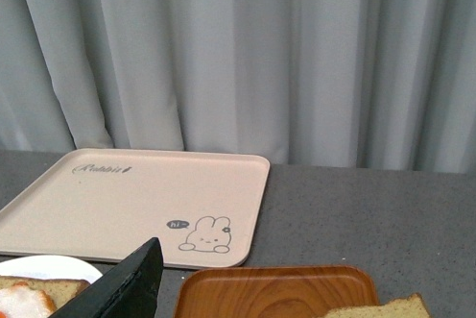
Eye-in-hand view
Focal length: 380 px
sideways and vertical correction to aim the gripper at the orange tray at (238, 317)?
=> Move 2.2 inches left and 11.3 inches down.
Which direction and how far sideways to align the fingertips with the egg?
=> Something like 10.4 inches left.
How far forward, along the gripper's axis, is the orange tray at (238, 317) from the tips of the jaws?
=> About 7.9 inches along the axis.
